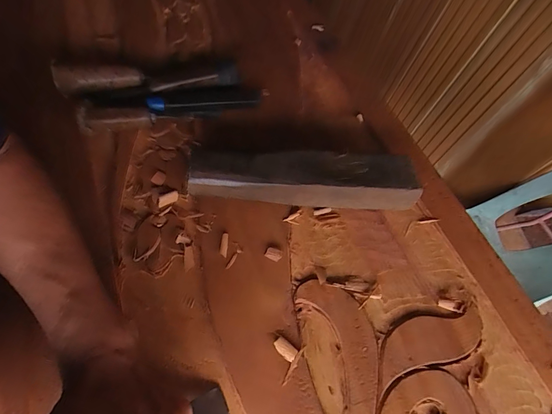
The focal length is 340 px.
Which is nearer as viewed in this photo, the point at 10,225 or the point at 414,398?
the point at 10,225

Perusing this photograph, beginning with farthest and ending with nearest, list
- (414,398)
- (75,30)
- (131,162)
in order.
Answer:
(75,30)
(131,162)
(414,398)

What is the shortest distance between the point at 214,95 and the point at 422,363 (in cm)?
40.4

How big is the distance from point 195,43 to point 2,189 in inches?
14.05

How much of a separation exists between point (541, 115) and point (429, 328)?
75.4 centimetres

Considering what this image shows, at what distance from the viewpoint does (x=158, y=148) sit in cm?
43.3

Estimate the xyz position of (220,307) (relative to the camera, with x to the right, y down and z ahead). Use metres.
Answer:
(-0.057, 0.103, 0.346)

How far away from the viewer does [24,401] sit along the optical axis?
0.298m

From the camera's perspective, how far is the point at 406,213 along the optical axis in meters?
0.412

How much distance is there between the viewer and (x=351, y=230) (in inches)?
15.63

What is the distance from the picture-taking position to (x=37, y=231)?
0.289 meters

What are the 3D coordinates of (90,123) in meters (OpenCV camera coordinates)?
(-0.227, -0.102, 0.413)

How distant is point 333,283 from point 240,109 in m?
0.267

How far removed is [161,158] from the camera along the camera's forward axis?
42.7cm

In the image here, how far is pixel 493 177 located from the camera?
3.111 ft

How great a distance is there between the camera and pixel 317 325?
0.342 metres

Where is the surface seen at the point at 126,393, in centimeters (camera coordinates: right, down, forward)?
(-11.3, 14.1, 25.4)

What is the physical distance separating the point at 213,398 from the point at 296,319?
10.4 cm

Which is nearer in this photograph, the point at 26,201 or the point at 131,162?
the point at 26,201

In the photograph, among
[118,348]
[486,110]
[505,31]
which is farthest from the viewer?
[486,110]

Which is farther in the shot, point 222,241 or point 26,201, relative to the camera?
point 222,241

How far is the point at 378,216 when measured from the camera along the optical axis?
15.97 inches

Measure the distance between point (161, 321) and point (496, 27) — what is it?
3.448ft
